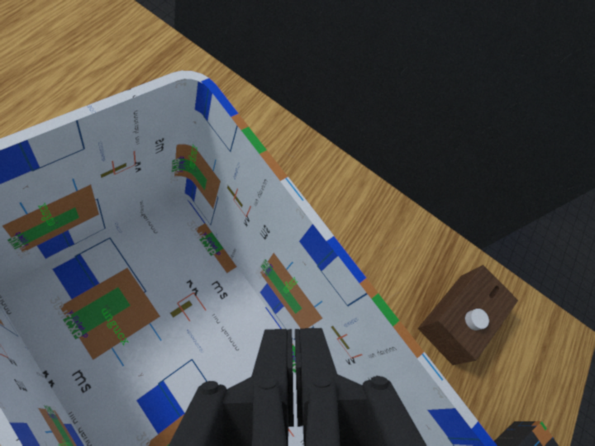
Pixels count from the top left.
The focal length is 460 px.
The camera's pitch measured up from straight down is 28°.
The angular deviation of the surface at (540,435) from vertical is 90°.
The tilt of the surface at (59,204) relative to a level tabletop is 90°.
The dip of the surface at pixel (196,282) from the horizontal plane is 0°.
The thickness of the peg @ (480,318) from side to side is 0.6 in.
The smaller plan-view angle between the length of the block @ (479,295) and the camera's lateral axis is 45°.
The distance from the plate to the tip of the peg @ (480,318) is 0.3 in.
